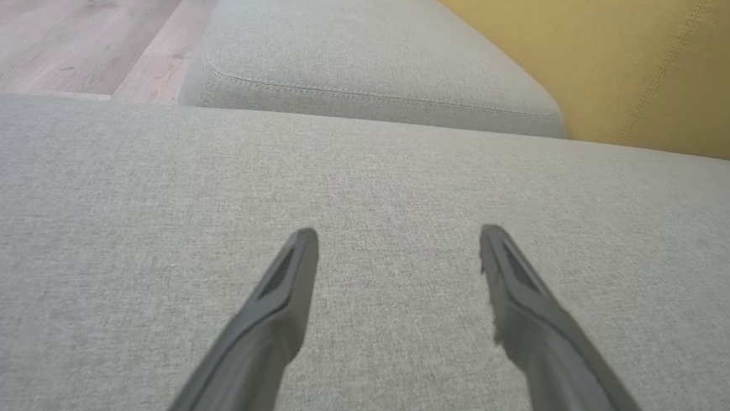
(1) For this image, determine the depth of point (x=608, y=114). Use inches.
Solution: The camera is separated from point (x=608, y=114) by 23.8 inches.
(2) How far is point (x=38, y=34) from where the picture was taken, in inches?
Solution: From where the picture was taken, point (x=38, y=34) is about 51.9 inches away.
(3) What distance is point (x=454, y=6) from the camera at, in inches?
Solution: The image puts point (x=454, y=6) at a depth of 45.0 inches.
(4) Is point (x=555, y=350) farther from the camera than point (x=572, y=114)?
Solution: no
